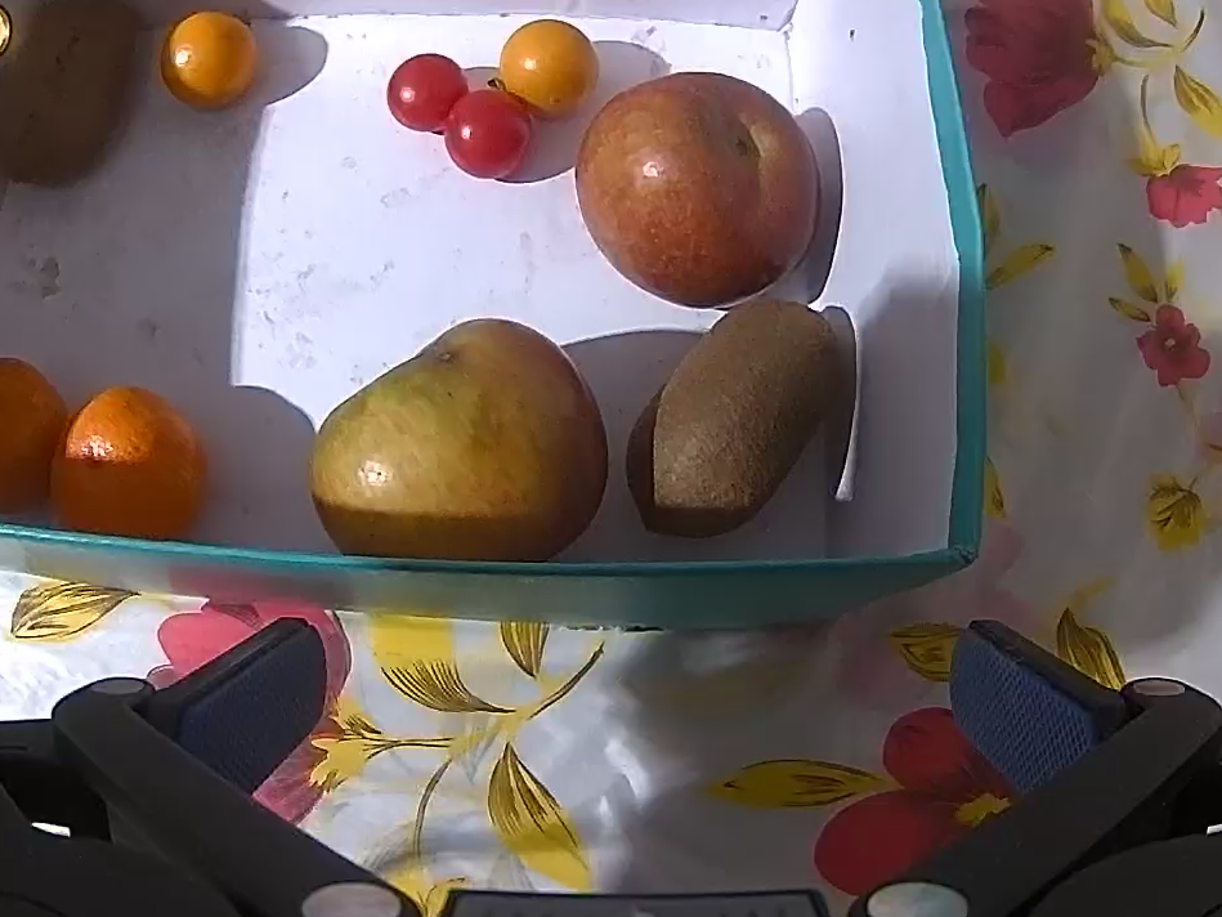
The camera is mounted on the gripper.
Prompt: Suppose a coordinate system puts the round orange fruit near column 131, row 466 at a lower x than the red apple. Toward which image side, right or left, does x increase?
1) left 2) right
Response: 2) right

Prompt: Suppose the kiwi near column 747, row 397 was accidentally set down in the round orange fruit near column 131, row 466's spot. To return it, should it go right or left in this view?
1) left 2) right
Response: 2) right

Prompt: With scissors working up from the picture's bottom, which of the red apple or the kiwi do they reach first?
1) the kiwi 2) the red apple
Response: 1) the kiwi

